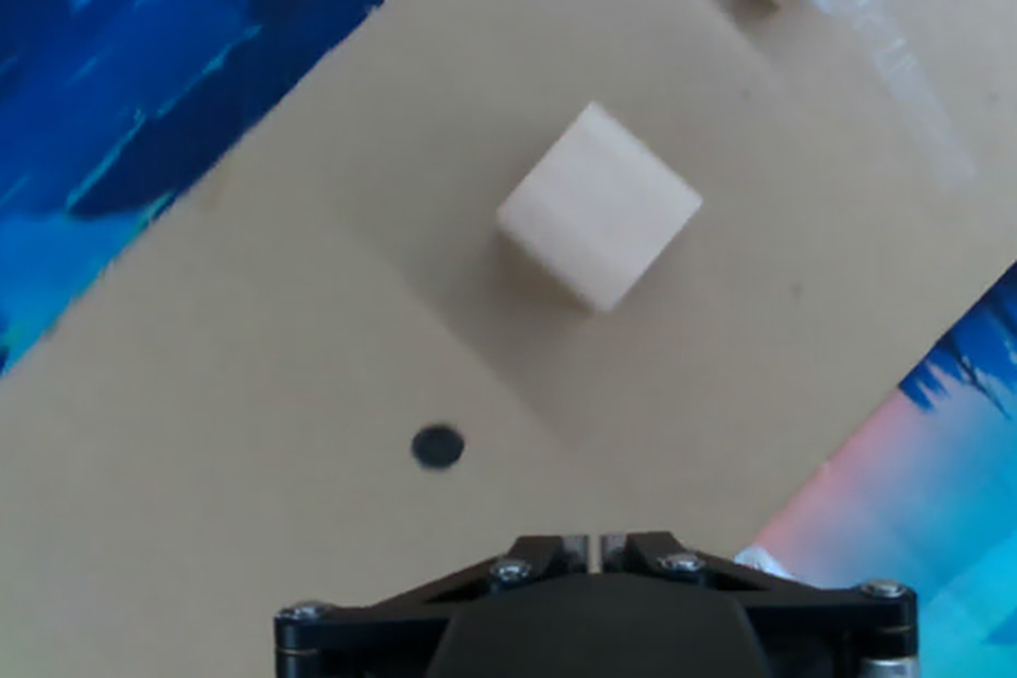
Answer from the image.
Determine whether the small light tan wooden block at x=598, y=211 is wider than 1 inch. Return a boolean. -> true
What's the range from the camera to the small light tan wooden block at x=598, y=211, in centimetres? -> Somewhere near 39.3 centimetres.
